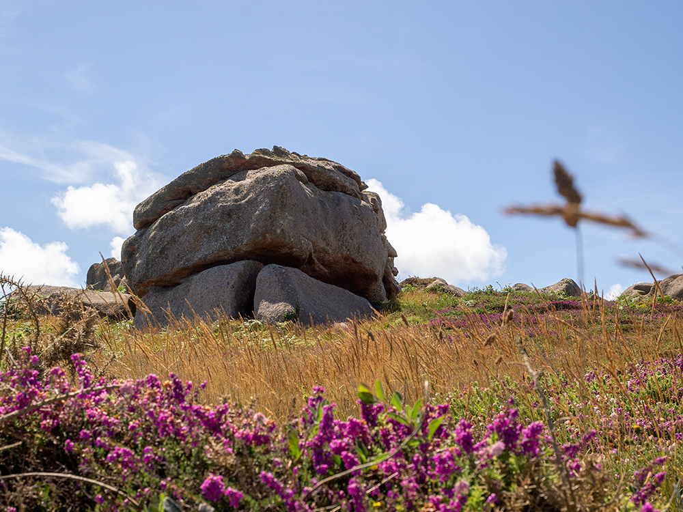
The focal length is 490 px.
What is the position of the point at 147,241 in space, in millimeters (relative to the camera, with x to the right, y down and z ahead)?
(-4643, -351, 11633)

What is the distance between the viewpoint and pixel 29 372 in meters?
2.09

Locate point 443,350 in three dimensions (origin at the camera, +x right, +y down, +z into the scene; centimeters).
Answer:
(85, 78, 404)

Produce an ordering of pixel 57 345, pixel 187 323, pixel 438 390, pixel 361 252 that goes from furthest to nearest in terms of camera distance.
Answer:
pixel 361 252, pixel 187 323, pixel 438 390, pixel 57 345

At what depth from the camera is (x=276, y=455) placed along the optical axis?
1.62m

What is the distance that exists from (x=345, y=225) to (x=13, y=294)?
930 centimetres

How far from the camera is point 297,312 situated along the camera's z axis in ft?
31.0

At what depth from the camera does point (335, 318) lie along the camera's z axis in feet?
33.8

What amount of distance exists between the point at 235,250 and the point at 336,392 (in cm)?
758

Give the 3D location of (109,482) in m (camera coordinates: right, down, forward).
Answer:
(-0.79, 0.78, 1.67)

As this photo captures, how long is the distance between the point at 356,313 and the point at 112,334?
664 centimetres

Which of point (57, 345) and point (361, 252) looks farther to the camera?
point (361, 252)

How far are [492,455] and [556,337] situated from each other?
170 inches

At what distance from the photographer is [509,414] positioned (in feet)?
5.66

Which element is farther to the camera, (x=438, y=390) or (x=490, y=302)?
(x=490, y=302)

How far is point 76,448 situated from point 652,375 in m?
3.84

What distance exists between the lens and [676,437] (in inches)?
114

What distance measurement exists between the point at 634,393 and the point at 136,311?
36.3 ft

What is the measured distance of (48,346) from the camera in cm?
285

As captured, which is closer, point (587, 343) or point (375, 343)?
point (375, 343)

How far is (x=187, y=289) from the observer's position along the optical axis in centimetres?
1069

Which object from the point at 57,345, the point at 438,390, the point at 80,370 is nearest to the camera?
the point at 80,370

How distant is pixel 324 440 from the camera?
5.35 ft
